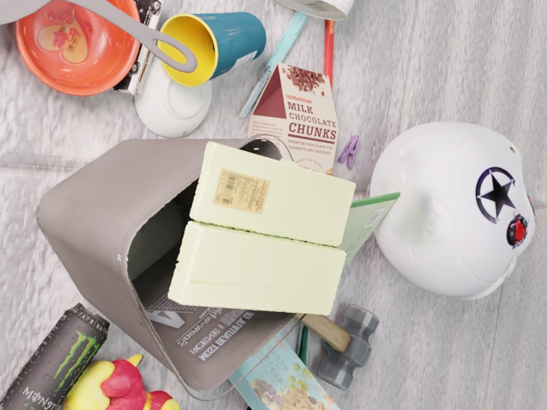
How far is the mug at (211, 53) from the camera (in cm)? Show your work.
Opposite edges: (158, 44), (265, 44)
True size: about 12.1 cm
Size in pixels = 265 - 158 = 107 px
Focal length: about 690 px
Depth = focal length * true size / size in pixels = 690 * 12.1 / 107 = 78.0 cm
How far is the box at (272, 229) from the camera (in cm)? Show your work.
Opposite edges: (286, 160), (247, 310)
True size: about 13.8 cm
Size in pixels = sqrt((286 - 247)^2 + (310 - 160)^2) = 155 px
Depth = focal length * true size / size in pixels = 690 * 13.8 / 155 = 61.4 cm
